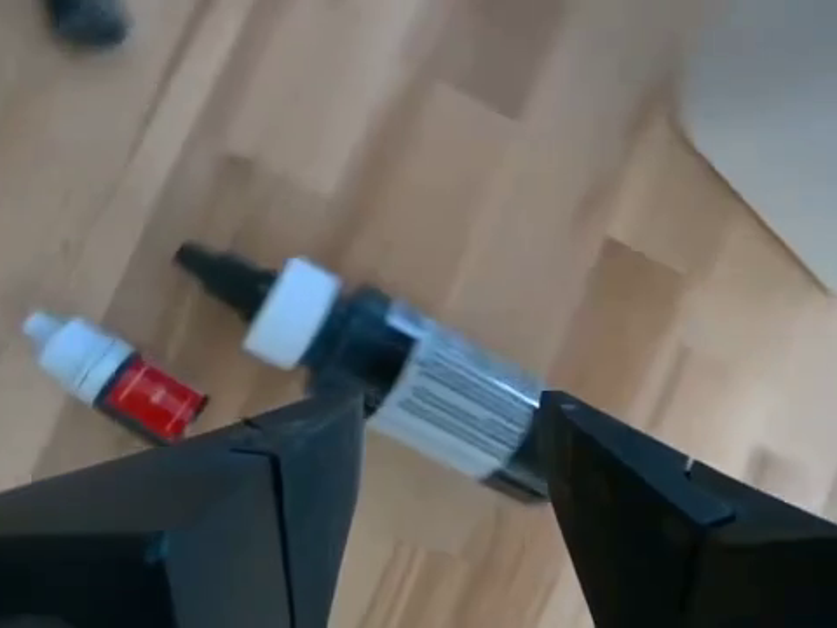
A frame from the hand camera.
(1) In this picture, the white cap near (79, 354) is left of the gripper or right?
Solution: left
(2) In this picture, the white collar near (293, 314) is left of the gripper or right?
Solution: left
(3) Report the depth value at the white collar near (293, 314). I need it in centimetres. Round it. Number only.
Solution: 14
(4) How far does the camera sit from the white cap near (79, 354)? I need it in centimetres. Round it. Number only.
Solution: 14
